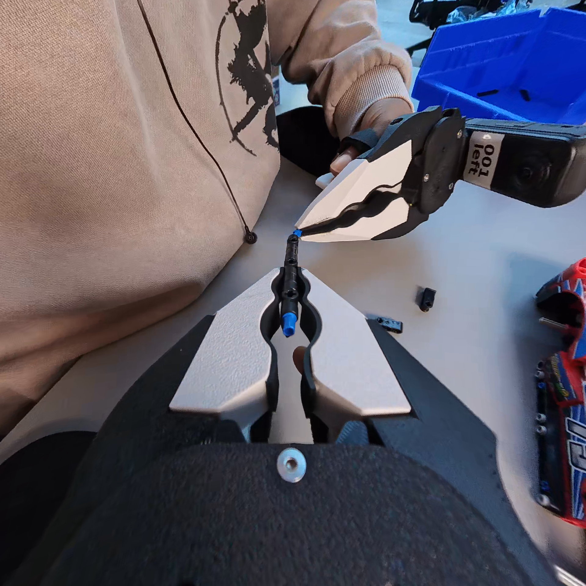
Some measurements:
Query: Depth reading at pixel (388, 562)? A rough figure will do.
Result: 4 cm.
Query: Can you tell how far pixel (0, 71) is from the camera? A rough figure will do.
Result: 10 cm.
Query: Pixel (30, 246) is how far from the camera? A rough figure will do.
Result: 13 cm.
Query: how much further is pixel (407, 179) than pixel (68, 108) from the cam
A rough figure will do.
Result: 9 cm.
Query: Compared with pixel (119, 26), is pixel (145, 298) farther from the camera? (Y/N)
Result: Y.
Query: In three-dimensional space, how far apart are pixel (388, 562) and pixel (145, 298)? A rough figure will do.
Result: 20 cm.
